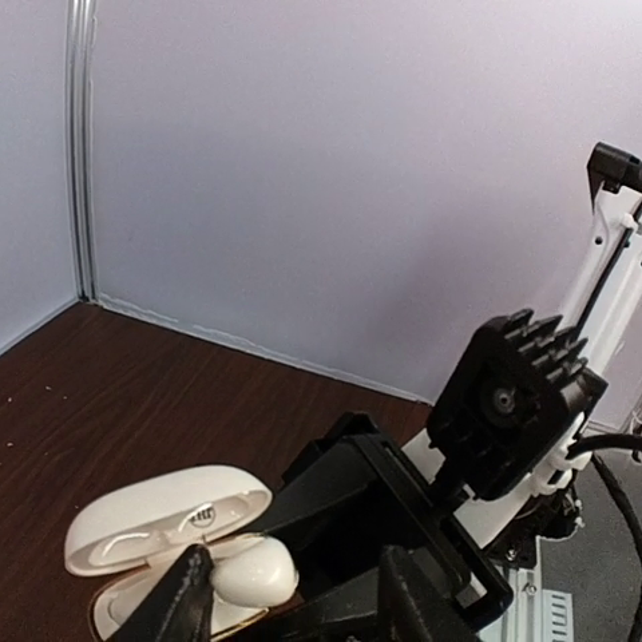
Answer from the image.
Operator: Estimate the sideways and vertical offset of the white charging case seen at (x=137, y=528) from the gripper's line of sight. Use centimeters.
Robot: 3 cm left, 1 cm up.
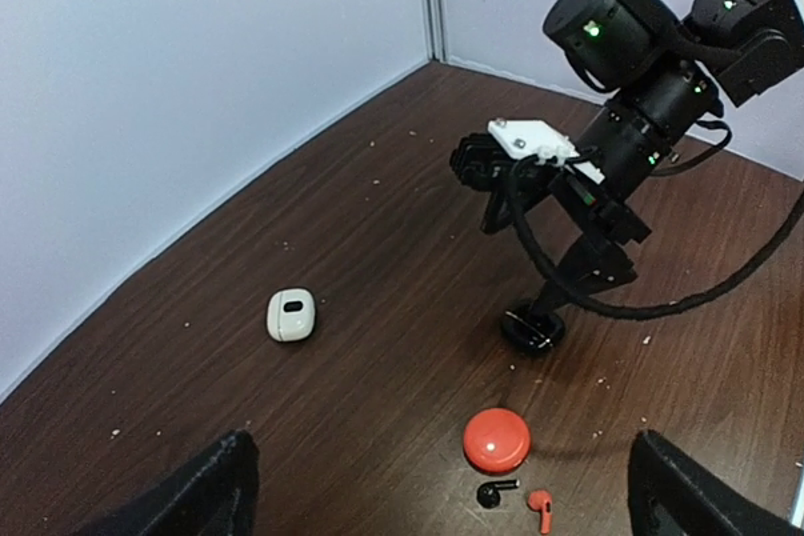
Operator: Estimate the sideways and vertical offset of the red earbud from the gripper's line of sight. Use centimeters.
Robot: 7 cm right, 20 cm down.
